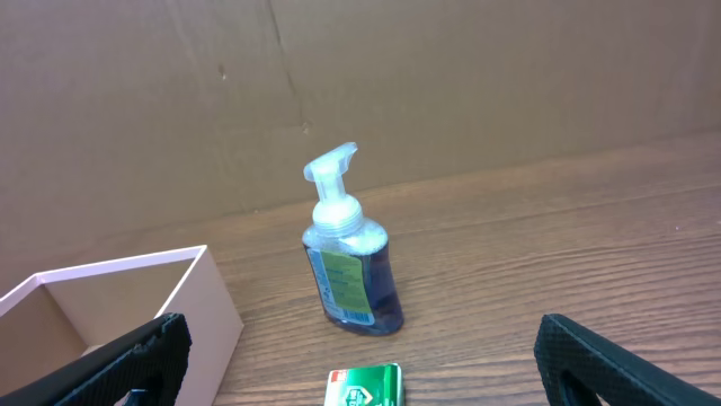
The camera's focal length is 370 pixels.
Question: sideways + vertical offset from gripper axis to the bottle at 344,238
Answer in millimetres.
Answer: left by 12, down by 83

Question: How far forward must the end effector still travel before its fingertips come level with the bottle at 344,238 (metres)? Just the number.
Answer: 0.191

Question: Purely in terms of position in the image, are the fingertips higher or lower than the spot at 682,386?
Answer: higher

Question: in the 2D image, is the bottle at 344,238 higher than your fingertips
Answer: yes

